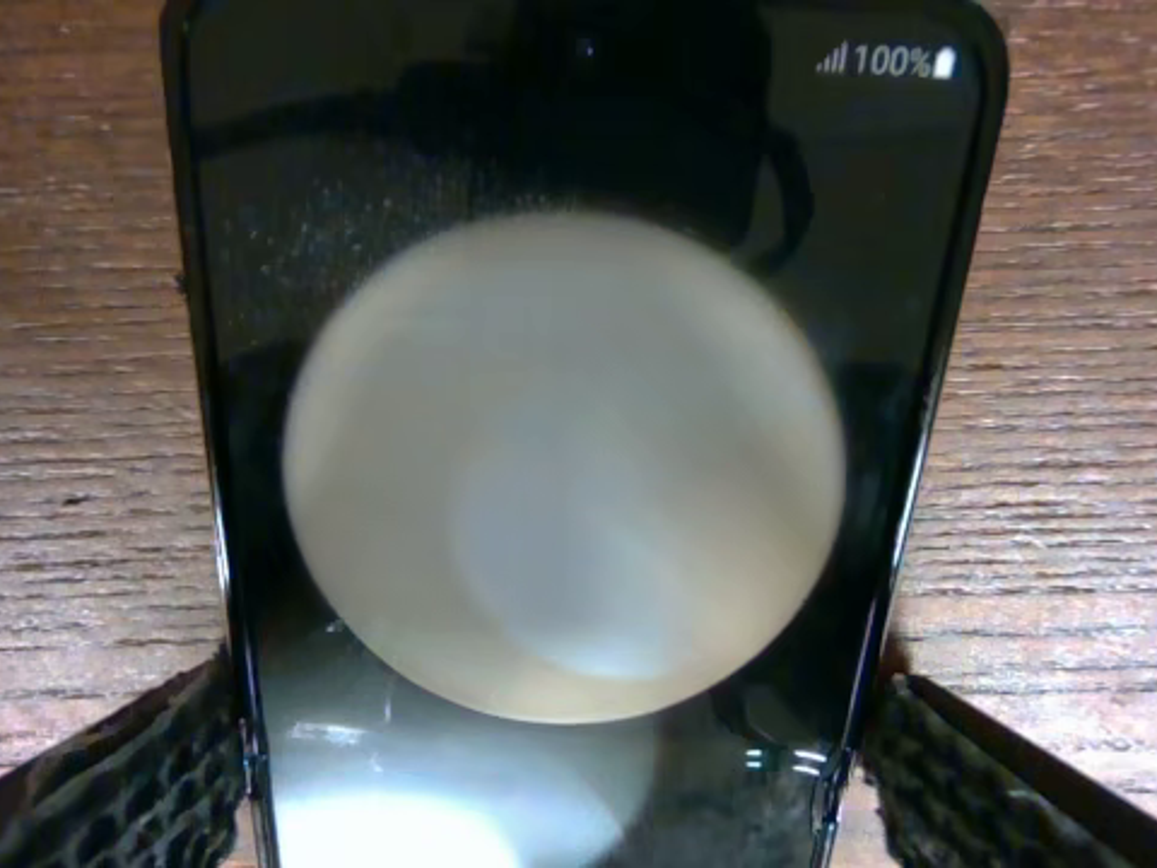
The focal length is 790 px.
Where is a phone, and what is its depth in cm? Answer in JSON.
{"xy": [777, 124], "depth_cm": 6.9}
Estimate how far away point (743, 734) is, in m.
0.089
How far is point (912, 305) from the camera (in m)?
0.076
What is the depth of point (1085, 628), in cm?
9.3
